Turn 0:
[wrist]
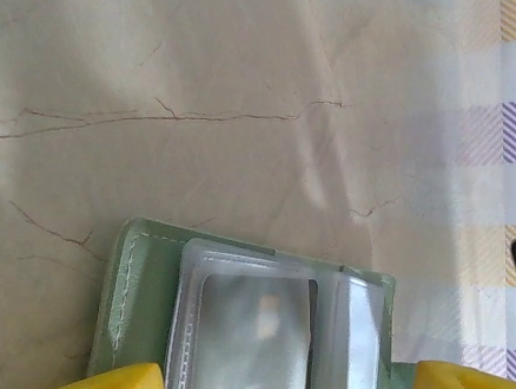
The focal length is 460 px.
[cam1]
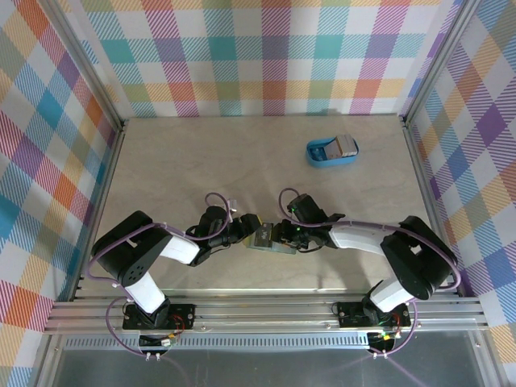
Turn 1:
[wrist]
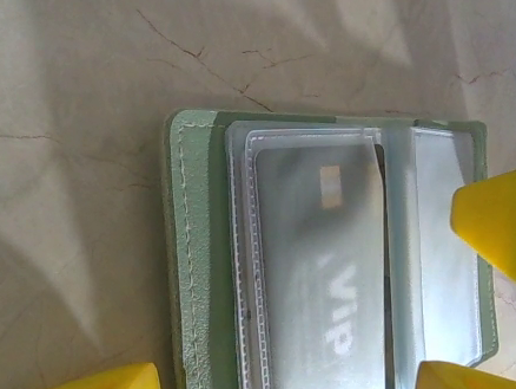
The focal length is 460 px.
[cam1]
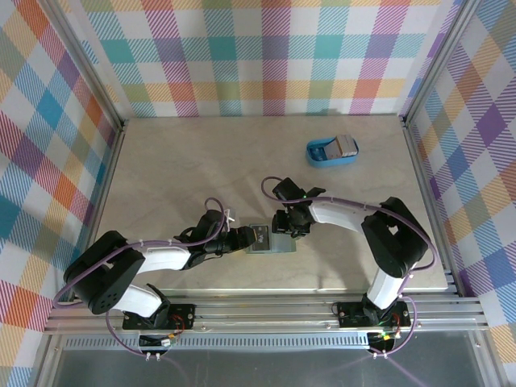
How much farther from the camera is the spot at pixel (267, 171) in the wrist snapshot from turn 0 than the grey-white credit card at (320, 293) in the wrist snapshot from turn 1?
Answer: 3.2 centimetres
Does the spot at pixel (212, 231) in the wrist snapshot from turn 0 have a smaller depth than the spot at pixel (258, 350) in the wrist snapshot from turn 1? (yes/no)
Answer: no
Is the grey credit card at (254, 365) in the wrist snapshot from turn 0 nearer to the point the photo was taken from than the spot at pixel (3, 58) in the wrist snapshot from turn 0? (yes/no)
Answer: no
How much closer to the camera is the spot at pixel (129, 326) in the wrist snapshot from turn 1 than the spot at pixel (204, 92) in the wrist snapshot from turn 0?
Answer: 3.1 centimetres
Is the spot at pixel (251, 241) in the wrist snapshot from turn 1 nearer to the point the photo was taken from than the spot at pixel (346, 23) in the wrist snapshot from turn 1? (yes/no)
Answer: yes
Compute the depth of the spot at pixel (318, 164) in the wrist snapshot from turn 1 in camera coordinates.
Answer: 11.7 centimetres
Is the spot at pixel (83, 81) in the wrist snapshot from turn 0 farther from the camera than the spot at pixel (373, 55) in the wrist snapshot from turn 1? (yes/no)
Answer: no
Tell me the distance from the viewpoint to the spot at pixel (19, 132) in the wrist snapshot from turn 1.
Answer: 8.4 centimetres
